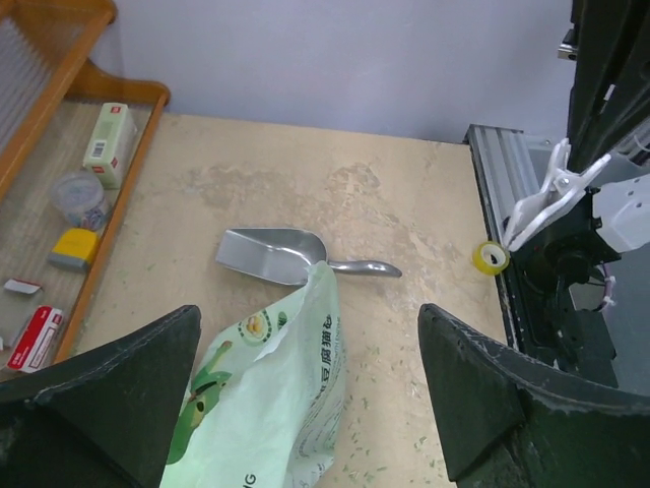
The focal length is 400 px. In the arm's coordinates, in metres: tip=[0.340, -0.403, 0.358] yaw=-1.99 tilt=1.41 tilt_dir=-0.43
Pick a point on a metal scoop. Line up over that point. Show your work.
Metal scoop: at (274, 254)
Spot straight below the gripper: (301, 393)
Offset right in the picture ≈ -0.040 m
Offset up in the picture ≈ 0.220 m
Picture right, in the arm's axes = (cos(yaw), sin(yaw)) = (cos(-1.99), sin(-1.99)) = (-0.407, -0.913)
Picture up, in the arm's axes = (-sin(yaw), cos(yaw)) = (0.913, -0.407)
Move = offset right × picture right + offset up × picture up = -0.040 × (-0.407, -0.913) + 0.220 × (0.913, -0.407) = (0.217, -0.053) m
Goal = tip + move = (0.340, -0.403) + (0.217, -0.053) = (0.557, -0.456) m
Length of the move = √(0.217² + (-0.053)²) = 0.223 m
Lined up to begin with (within 0.02 m)? 0.223 ≥ 0.02, so no
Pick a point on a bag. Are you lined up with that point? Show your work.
Bag: at (260, 416)
Spot straight below the gripper: (301, 393)
Offset right in the picture ≈ -0.025 m
Offset up in the picture ≈ -0.015 m
Picture right, in the arm's axes = (cos(yaw), sin(yaw)) = (cos(-1.99), sin(-1.99)) = (-0.407, -0.913)
Picture up, in the arm's axes = (-sin(yaw), cos(yaw)) = (0.913, -0.407)
Move = offset right × picture right + offset up × picture up = -0.025 × (-0.407, -0.913) + (-0.015) × (0.913, -0.407) = (-0.004, 0.029) m
Goal = tip + move = (0.340, -0.403) + (-0.004, 0.029) = (0.336, -0.374) m
Length of the move = √((-0.004)² + 0.029²) = 0.029 m
Lined up (within 0.02 m)? 0.029 ≥ 0.02, so no
